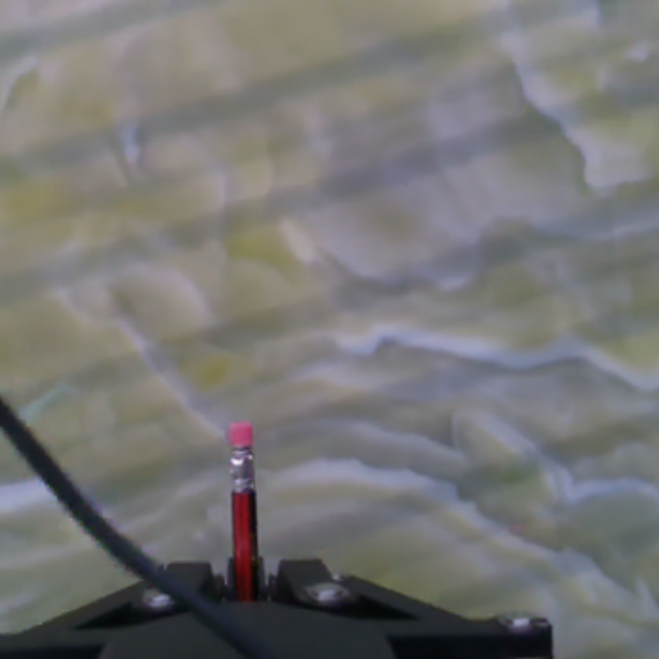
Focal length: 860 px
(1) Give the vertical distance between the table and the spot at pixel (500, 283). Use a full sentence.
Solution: Measured up from the table, the spot at pixel (500, 283) is at 0 millimetres.
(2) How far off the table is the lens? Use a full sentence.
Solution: The lens's height over the table is 306 millimetres.
